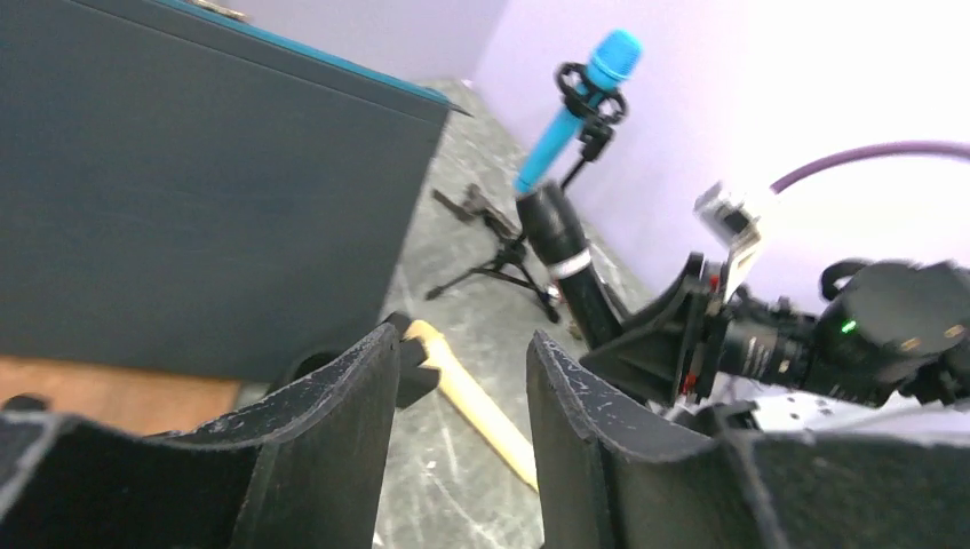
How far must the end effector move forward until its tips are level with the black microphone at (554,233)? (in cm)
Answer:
Still 18.9 cm.
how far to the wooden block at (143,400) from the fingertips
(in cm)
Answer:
Close to 39.7 cm.
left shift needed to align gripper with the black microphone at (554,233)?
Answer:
No.
